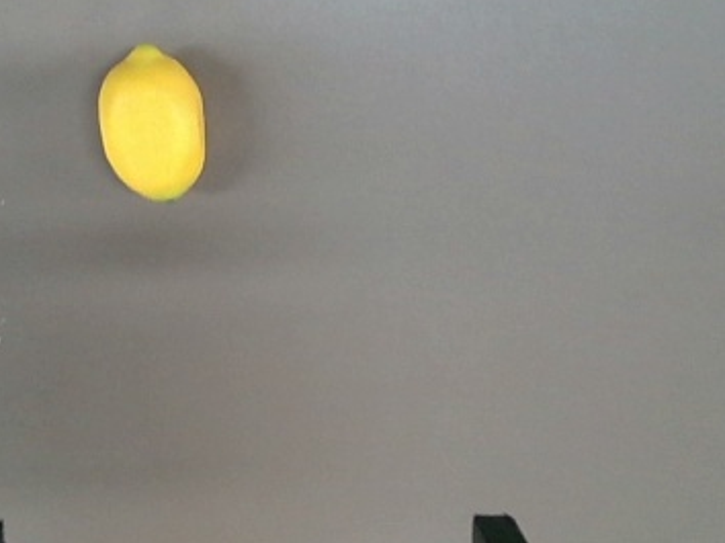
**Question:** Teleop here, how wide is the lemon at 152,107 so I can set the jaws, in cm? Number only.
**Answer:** 5.7

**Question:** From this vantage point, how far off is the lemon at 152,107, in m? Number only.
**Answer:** 0.438

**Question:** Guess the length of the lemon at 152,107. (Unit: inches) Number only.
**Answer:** 3.5

